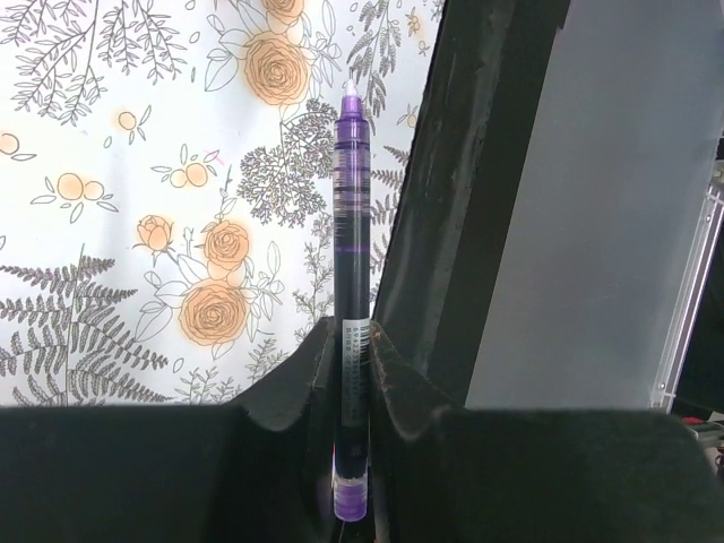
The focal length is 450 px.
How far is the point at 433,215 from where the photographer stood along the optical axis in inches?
13.42

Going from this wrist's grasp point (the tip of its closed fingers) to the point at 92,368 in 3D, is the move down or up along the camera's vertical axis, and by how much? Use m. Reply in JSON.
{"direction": "down", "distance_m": 0.031}

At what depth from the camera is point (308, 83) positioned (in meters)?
0.270

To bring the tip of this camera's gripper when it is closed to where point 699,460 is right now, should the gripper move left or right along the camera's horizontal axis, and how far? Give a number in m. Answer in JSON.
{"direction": "right", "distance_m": 0.026}

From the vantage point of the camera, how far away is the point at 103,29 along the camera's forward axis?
0.691 feet

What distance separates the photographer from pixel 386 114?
303 millimetres

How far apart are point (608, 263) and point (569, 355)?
112 mm

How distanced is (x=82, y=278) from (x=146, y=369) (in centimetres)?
6.0

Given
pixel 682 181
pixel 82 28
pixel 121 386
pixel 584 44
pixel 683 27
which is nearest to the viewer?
pixel 82 28

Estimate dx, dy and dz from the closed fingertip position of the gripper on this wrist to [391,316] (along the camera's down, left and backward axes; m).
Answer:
(0.013, -0.031, -0.185)

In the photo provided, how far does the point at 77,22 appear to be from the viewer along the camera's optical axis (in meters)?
0.205

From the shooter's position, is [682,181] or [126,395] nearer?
[126,395]

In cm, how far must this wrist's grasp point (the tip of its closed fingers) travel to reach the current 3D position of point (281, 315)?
14.4

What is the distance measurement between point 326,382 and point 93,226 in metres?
0.181

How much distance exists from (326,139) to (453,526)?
0.270 meters

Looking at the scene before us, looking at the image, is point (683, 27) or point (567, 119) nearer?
point (567, 119)

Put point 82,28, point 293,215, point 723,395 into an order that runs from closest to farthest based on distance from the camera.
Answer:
point 82,28 < point 293,215 < point 723,395

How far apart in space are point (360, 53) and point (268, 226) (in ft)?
0.417

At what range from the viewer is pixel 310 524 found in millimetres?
78

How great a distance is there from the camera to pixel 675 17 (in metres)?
0.478

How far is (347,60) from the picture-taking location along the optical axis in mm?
281

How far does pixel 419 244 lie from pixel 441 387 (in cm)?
12.8

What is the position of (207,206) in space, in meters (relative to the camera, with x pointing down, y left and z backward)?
(-0.039, 0.082, -0.250)

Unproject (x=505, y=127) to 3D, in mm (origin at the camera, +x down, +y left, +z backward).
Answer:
(-123, -126, -365)

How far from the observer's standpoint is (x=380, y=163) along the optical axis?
307 mm

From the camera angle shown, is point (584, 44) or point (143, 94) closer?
point (143, 94)

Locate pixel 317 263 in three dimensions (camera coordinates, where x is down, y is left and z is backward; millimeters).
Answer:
(-8, 24, -294)
